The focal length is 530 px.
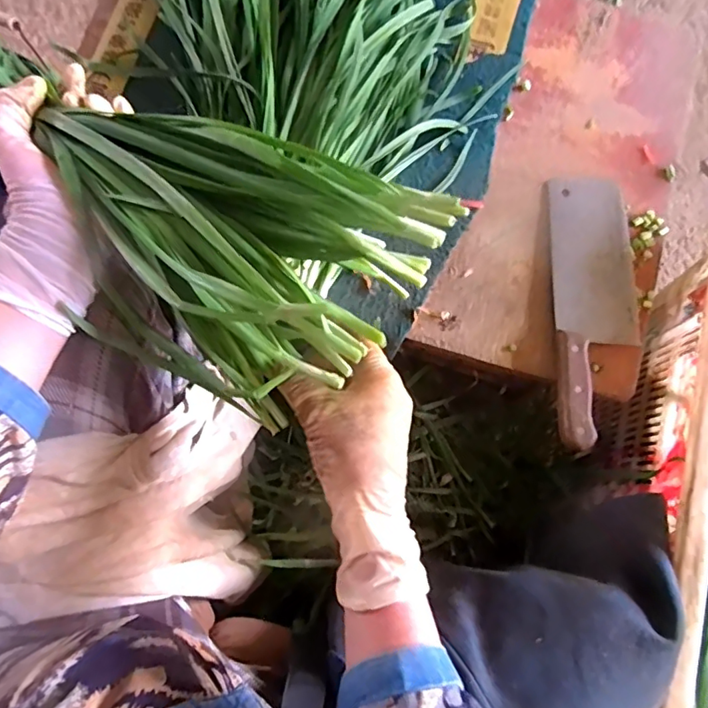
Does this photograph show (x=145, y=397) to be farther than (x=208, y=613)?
No

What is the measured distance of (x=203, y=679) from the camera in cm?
33.6

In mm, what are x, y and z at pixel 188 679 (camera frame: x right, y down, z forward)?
(-105, 207, 329)

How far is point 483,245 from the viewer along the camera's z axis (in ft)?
1.938

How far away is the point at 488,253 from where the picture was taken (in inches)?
23.24

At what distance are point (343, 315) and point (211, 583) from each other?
12.33 inches

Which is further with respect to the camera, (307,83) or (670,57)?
(670,57)

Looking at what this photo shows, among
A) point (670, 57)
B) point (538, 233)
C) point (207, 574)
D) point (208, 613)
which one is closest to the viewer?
point (207, 574)

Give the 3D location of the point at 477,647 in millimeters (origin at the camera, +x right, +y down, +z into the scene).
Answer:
(100, 237, 414)

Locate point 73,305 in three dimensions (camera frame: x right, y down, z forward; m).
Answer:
(-0.178, -0.030, 0.345)

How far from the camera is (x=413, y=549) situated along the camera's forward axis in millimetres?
303

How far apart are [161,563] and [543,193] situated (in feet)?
1.806

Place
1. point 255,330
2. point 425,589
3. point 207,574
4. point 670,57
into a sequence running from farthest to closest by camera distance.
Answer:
1. point 670,57
2. point 207,574
3. point 255,330
4. point 425,589

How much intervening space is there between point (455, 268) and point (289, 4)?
1.185 ft

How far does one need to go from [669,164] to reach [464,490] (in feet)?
1.524

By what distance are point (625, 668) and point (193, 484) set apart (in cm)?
37.7

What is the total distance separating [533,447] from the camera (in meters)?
0.802

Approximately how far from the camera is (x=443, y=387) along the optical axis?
2.415 ft

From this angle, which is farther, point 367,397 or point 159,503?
point 159,503

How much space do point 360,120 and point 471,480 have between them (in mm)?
464

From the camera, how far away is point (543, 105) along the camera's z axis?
2.115 ft

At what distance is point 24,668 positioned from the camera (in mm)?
318

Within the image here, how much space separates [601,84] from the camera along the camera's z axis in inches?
26.03
